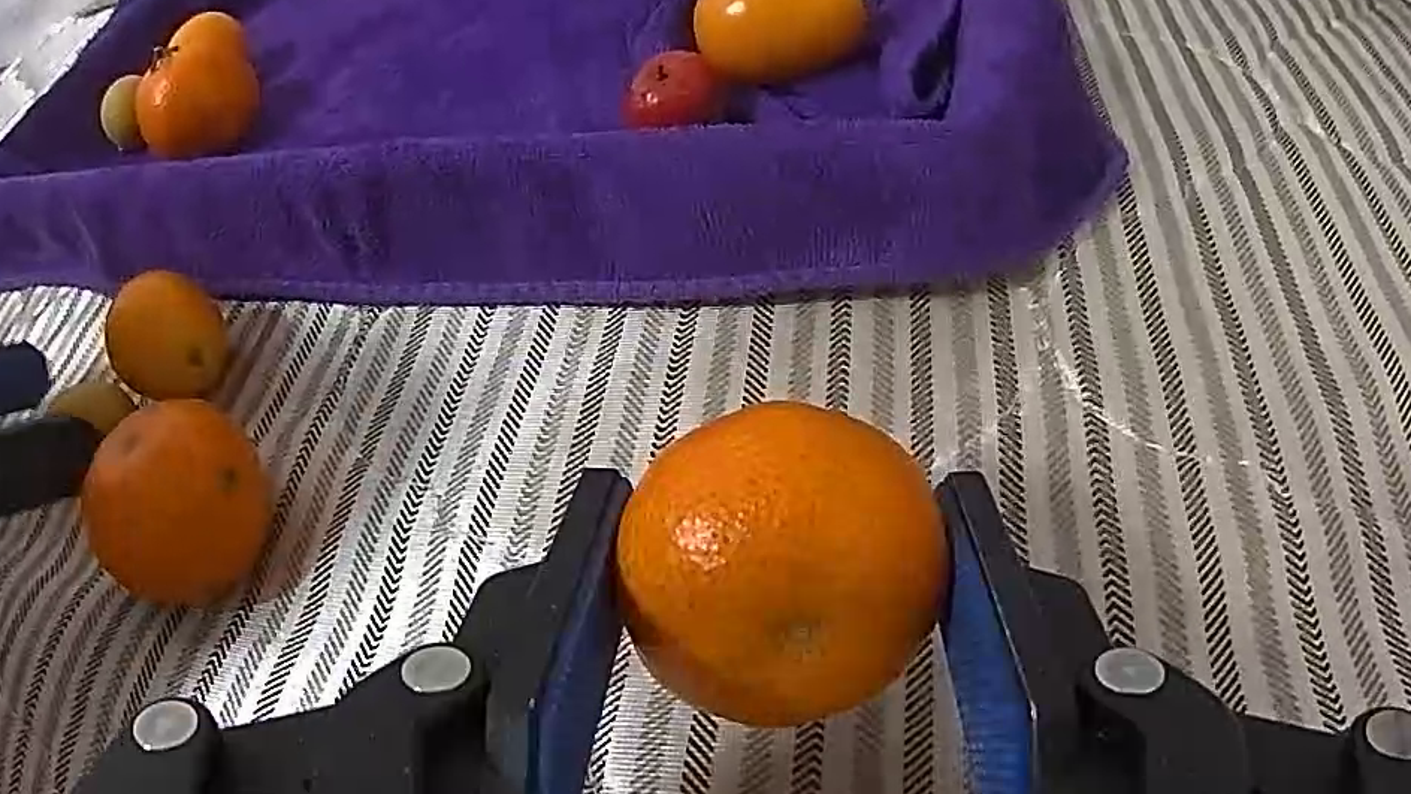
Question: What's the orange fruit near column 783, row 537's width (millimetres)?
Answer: Close to 38 millimetres.

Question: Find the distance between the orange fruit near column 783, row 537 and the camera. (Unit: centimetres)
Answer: The camera is 9.6 centimetres from the orange fruit near column 783, row 537.

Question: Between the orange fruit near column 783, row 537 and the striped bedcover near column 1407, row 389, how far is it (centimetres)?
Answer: My estimate is 13.3 centimetres.

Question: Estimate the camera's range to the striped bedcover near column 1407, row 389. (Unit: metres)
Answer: Roughly 0.148 metres.

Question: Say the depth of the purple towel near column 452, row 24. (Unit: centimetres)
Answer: The depth is 29.4 centimetres.

